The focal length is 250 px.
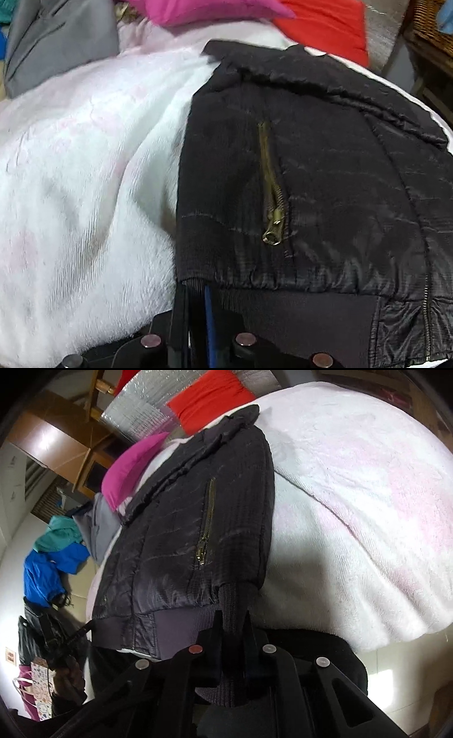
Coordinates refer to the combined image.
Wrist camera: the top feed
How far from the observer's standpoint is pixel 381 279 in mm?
141

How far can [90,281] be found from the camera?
0.468 ft

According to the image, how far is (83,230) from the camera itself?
16.1 centimetres

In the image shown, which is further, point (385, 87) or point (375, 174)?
point (385, 87)

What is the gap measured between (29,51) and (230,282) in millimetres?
561

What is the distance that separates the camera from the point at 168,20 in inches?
16.03

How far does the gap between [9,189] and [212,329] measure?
0.798 ft

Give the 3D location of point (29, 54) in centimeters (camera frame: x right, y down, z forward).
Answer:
(-37.5, -28.9, 34.5)

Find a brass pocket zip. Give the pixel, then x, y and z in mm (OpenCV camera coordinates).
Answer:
(272, 188), at (35, 3, 192)

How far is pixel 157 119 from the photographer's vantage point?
26.2 cm

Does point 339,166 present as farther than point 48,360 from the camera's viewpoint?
Yes

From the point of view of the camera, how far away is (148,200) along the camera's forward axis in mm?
182

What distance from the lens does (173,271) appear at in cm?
14.4

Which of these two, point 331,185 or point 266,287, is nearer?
point 266,287

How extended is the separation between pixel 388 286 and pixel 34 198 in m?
0.297

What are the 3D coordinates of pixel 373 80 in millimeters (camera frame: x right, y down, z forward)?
(303, -222, 419)

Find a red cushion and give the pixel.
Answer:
(323,17)

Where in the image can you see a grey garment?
(61, 32)

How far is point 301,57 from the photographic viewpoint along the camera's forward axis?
39.3 centimetres

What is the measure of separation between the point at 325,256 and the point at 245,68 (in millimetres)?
286

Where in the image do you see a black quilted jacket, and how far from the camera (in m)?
[327, 176], 0.213 m
